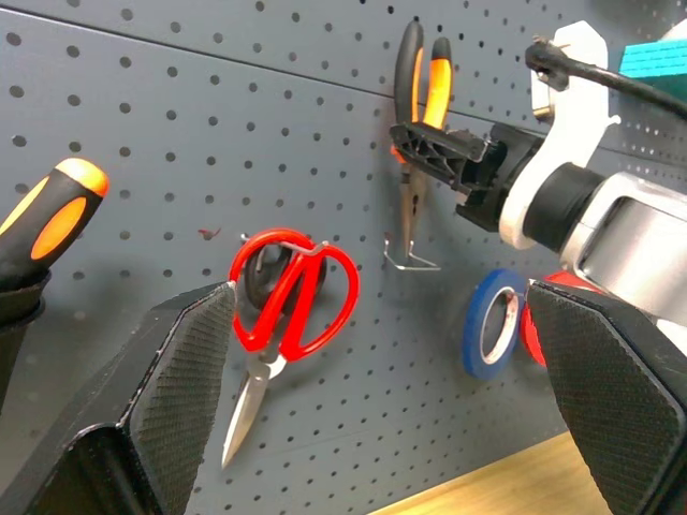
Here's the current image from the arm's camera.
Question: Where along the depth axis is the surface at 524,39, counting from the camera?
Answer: 37.6 cm

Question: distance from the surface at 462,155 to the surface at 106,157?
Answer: 20.1 cm

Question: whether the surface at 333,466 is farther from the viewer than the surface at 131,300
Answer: yes

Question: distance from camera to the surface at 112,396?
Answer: 6.1 cm

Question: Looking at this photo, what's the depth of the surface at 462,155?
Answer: 25.2 cm

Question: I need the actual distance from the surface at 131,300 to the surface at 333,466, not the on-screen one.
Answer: 23.5 cm

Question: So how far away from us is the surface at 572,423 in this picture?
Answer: 8.6 cm

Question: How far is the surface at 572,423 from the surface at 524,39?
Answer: 39.0 cm

